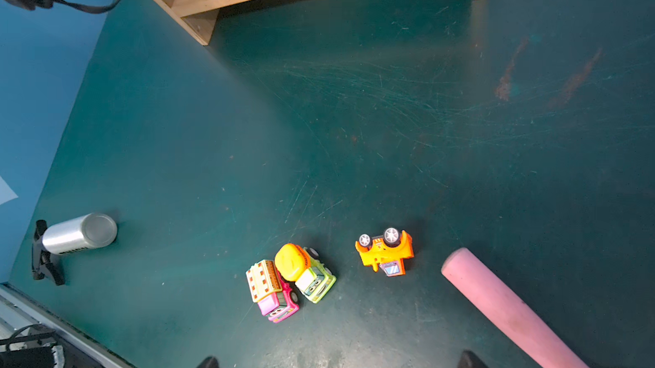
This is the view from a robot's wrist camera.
The physical length of the silver cylinder @ 87,232 comes to roughly 0.112 m.
For the silver cylinder @ 87,232, the width is 0.042 m.
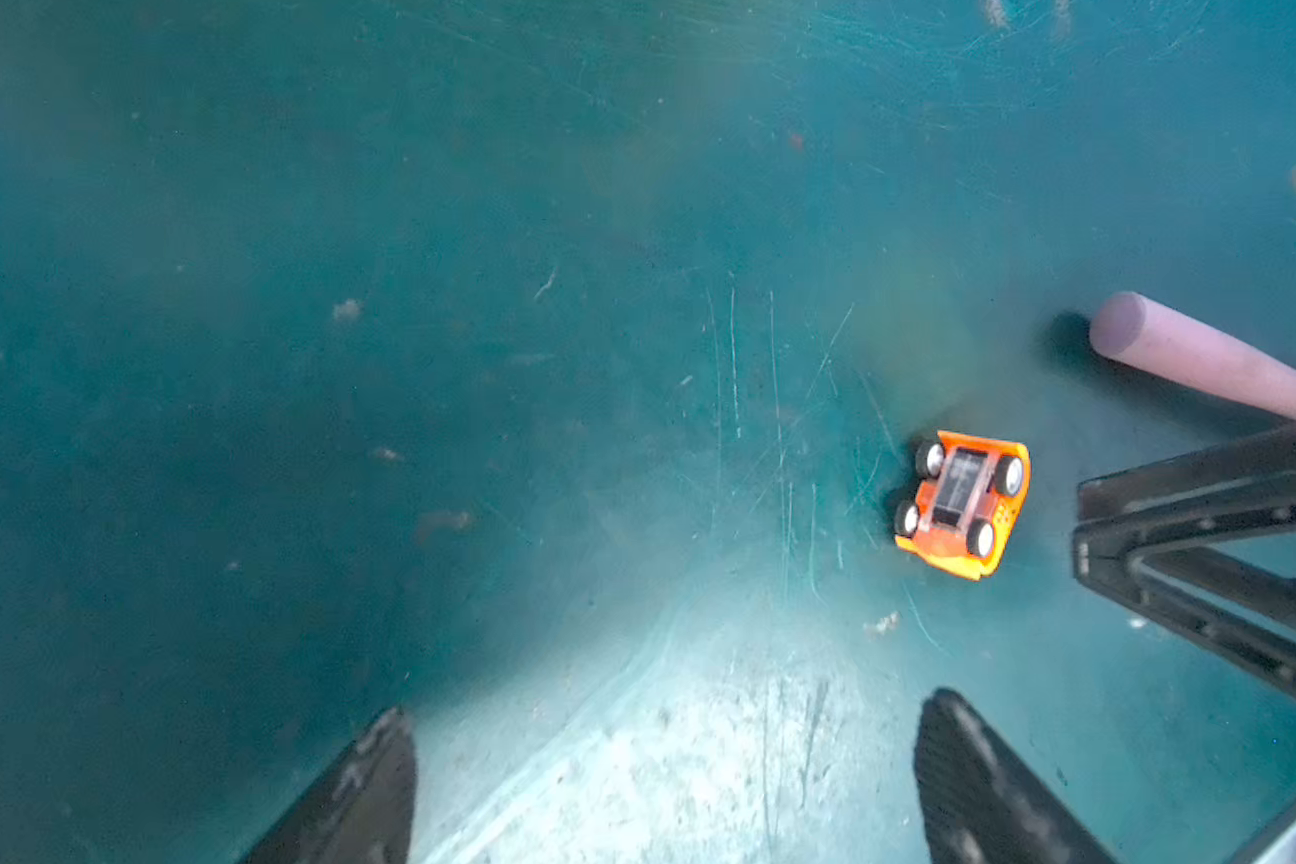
The physical length of the orange car @ 972,488 comes to roughly 0.043 m.
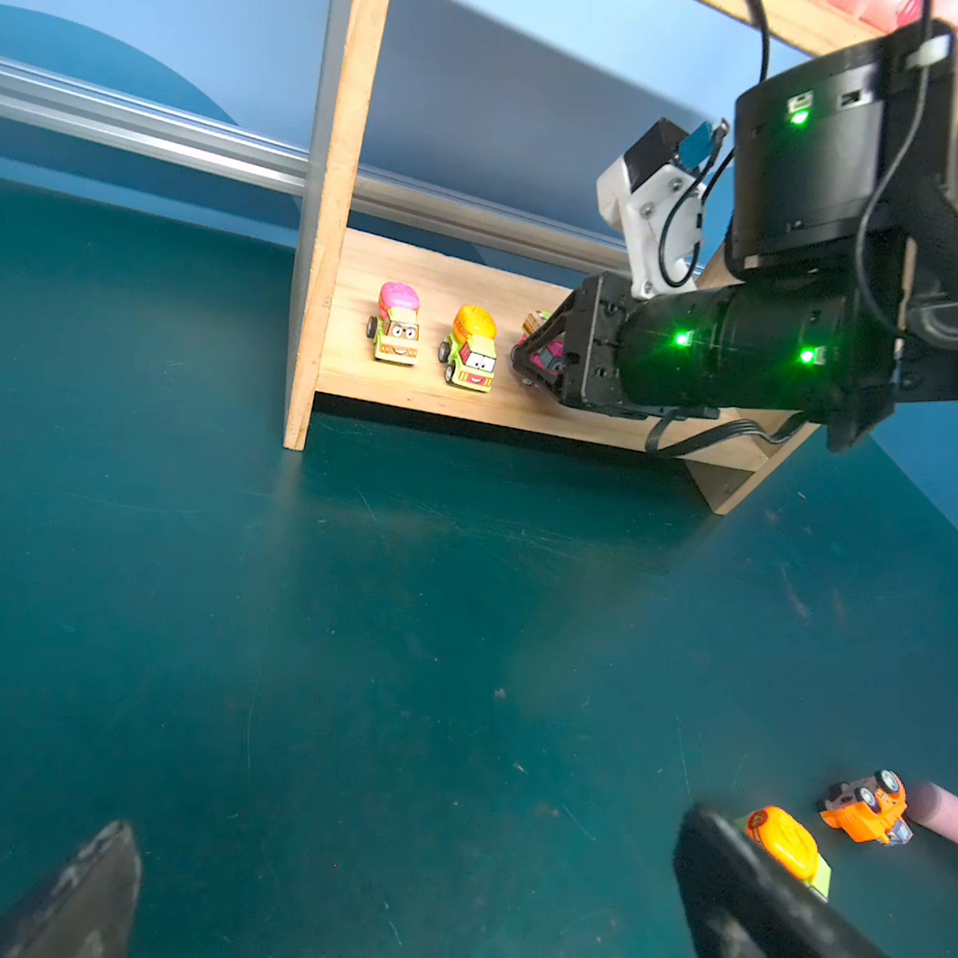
The physical length of the orange toy vehicle @ 864,806 comes to roughly 0.047 m.
